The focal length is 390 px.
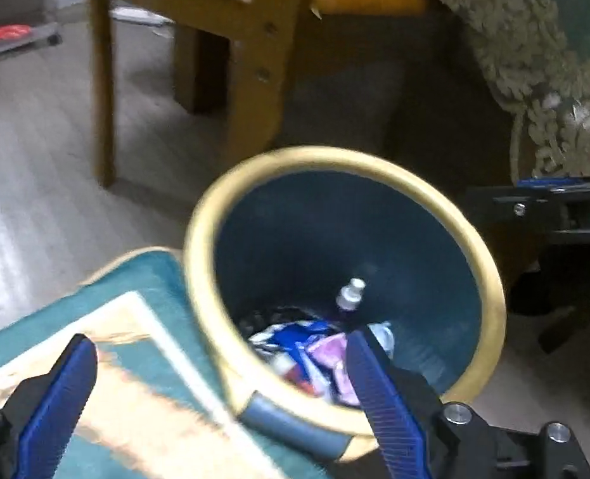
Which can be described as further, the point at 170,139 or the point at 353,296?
the point at 170,139

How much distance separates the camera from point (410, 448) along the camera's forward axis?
76 millimetres

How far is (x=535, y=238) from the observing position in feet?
1.279

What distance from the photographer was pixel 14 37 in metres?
0.845

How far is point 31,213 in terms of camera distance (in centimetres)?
54.5

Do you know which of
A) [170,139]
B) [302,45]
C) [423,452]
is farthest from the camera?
[170,139]

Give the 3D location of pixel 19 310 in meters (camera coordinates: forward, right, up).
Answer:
(0.437, -0.379, -0.102)

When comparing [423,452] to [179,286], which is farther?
[179,286]

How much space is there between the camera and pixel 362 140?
86.8cm

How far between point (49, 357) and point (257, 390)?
5.43 inches

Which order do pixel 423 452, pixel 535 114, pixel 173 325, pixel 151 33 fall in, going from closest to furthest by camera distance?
pixel 423 452
pixel 173 325
pixel 535 114
pixel 151 33

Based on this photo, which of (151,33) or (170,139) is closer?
(170,139)

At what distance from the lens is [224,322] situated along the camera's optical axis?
0.228 metres

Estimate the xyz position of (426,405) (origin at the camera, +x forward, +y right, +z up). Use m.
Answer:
(0.085, 0.033, -0.040)

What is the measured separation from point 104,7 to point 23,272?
40.4 cm

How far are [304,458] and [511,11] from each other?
415 mm

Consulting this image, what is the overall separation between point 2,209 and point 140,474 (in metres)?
0.578

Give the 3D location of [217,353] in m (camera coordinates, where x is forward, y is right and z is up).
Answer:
(0.220, -0.044, -0.067)

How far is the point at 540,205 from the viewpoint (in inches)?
5.08

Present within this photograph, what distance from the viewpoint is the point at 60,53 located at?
0.918 metres

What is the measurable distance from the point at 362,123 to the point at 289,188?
63.1cm

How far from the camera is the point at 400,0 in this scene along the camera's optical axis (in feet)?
1.014

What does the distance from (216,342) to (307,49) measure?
0.729ft
